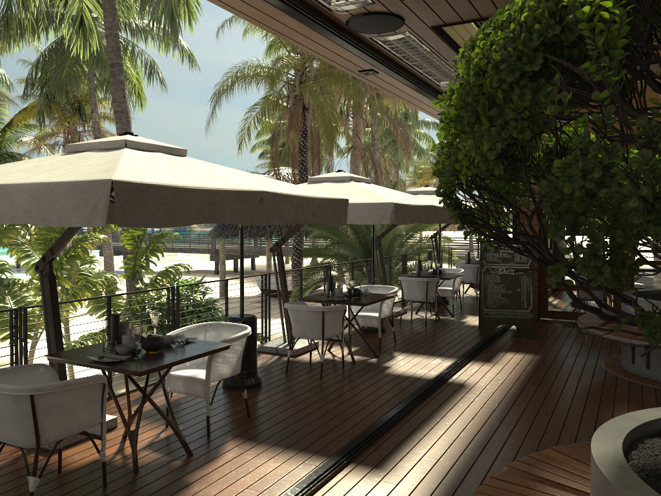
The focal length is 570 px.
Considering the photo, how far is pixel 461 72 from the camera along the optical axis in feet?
5.56

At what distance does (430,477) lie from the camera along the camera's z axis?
3.77 m

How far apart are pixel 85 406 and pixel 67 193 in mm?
1473

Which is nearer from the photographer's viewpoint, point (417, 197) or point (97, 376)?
point (97, 376)

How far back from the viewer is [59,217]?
2718 millimetres

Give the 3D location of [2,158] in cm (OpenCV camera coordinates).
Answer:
(-1778, -425, 3101)

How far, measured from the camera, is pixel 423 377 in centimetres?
620

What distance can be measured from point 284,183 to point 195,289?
32.7 feet

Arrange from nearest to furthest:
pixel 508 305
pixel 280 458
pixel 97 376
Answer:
pixel 97 376, pixel 280 458, pixel 508 305

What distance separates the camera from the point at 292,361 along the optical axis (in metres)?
6.91

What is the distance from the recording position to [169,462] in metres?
4.01

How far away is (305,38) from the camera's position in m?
4.04

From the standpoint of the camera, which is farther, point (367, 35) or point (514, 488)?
point (367, 35)

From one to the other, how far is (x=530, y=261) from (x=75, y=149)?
6.63 m

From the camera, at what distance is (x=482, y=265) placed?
8636 millimetres

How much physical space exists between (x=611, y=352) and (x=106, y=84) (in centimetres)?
2161

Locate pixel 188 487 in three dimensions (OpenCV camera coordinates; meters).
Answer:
(-0.90, 1.59, 3.63)

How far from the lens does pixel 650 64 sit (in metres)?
4.70

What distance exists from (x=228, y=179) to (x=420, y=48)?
1834mm

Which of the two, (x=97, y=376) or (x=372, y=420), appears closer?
(x=97, y=376)

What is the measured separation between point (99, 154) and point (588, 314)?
6.12 metres

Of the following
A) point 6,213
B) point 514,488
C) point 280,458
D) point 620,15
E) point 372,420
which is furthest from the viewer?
point 372,420

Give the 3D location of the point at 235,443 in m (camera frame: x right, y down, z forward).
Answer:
(-0.72, 1.57, 4.35)
